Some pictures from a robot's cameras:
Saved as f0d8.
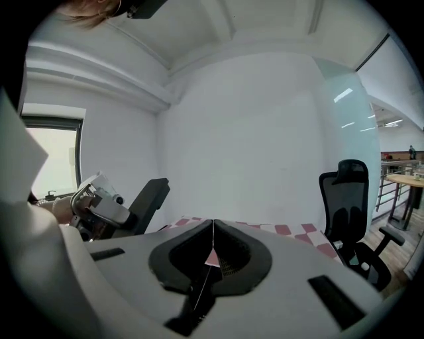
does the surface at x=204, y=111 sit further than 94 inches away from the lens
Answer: no
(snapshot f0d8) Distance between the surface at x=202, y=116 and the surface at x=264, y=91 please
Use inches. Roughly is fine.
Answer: ~28 inches
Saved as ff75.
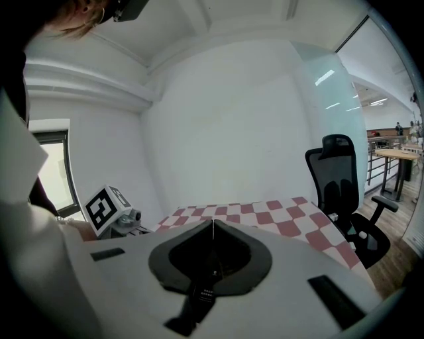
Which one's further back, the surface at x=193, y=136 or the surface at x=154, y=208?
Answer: the surface at x=154, y=208
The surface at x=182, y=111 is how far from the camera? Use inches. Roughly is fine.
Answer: ~42 inches
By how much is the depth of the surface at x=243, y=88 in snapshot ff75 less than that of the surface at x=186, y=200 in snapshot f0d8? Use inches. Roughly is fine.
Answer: 19 inches
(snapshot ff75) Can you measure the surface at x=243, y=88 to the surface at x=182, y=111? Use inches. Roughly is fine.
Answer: ~28 inches
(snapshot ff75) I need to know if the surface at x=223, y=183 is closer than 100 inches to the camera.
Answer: yes
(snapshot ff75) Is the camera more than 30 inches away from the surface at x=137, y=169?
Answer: yes
